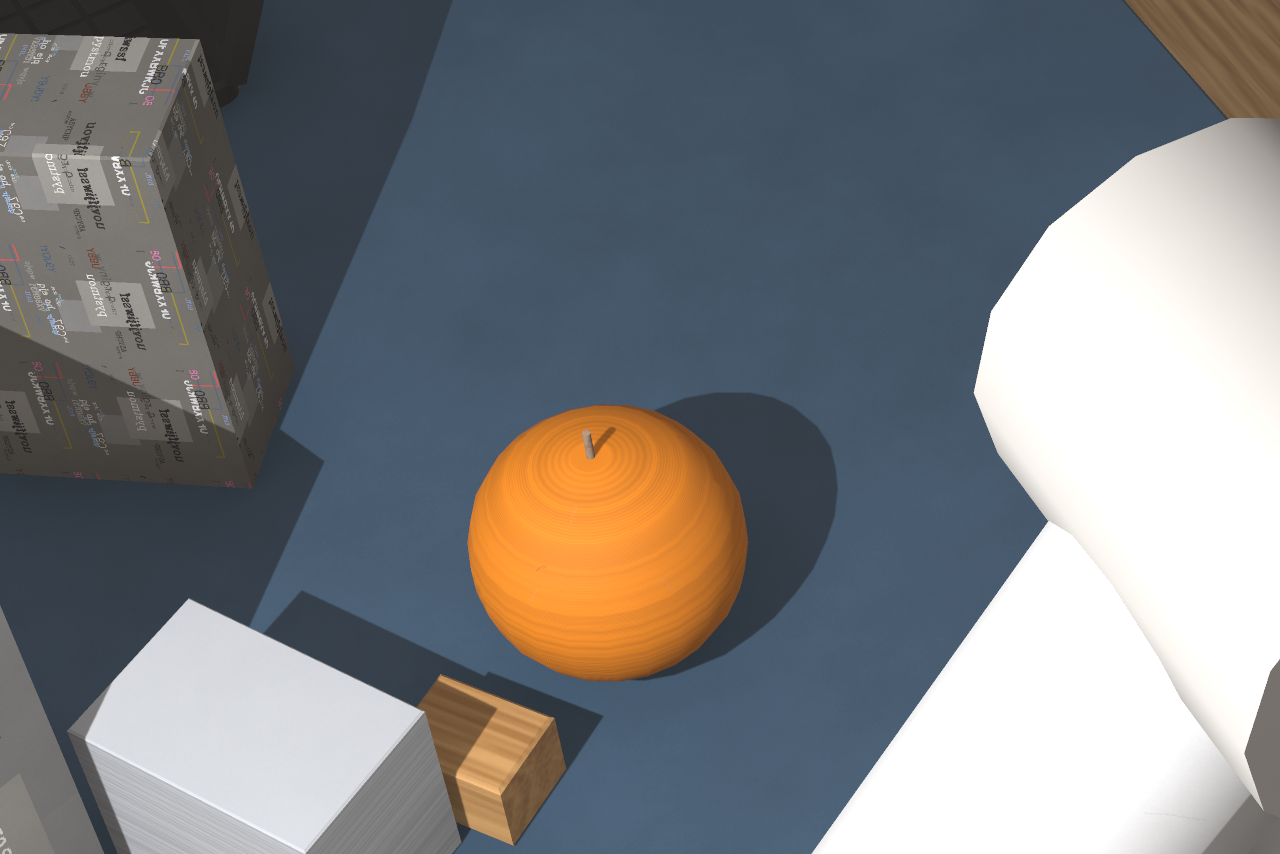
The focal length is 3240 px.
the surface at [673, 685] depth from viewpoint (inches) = 38.5
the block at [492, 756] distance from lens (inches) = 36.7
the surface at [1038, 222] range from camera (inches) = 43.0
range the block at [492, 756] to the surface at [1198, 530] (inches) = 16.7
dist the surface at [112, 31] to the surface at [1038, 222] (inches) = 14.0
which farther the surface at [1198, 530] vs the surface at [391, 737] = surface at [391, 737]
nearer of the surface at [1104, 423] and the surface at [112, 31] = surface at [1104, 423]
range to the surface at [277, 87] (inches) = 46.8
